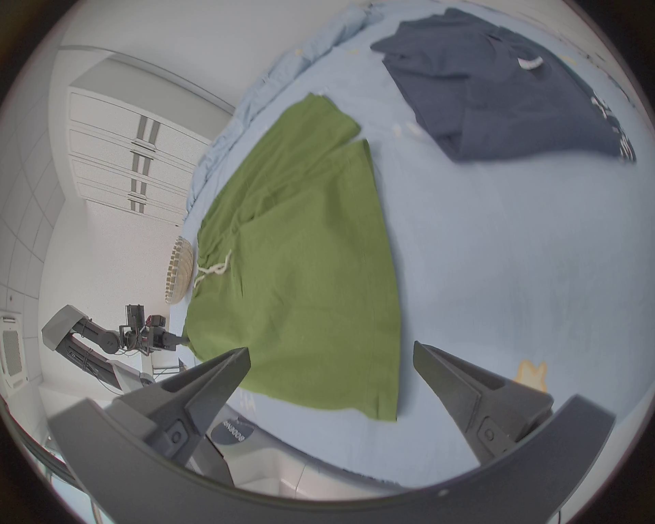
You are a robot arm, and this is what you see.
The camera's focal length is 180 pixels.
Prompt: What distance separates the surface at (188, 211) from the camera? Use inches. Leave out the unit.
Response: 41.5

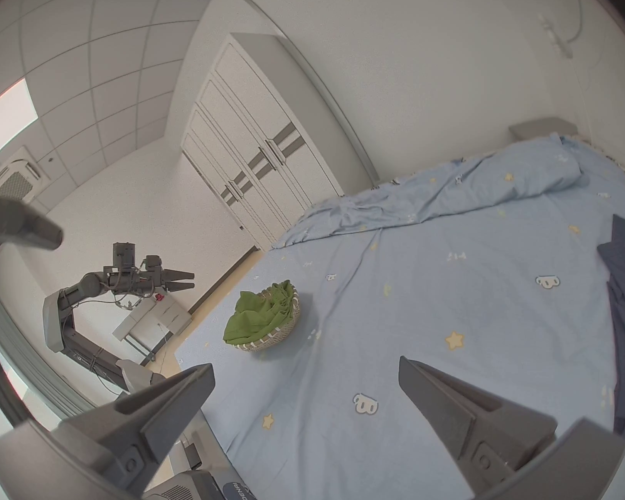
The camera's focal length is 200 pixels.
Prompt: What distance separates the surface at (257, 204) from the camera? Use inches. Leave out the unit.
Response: 81.9

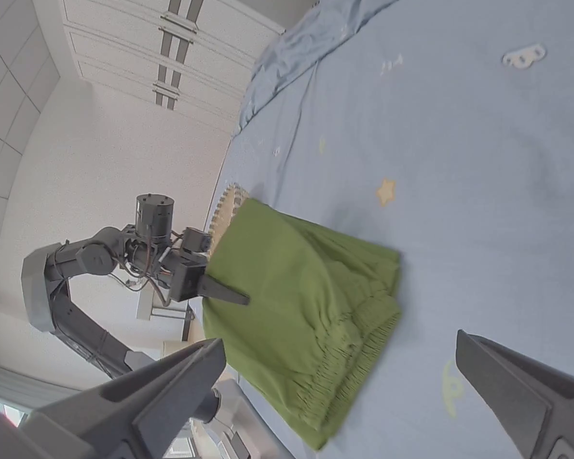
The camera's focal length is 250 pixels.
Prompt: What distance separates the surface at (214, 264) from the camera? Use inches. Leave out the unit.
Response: 14.1

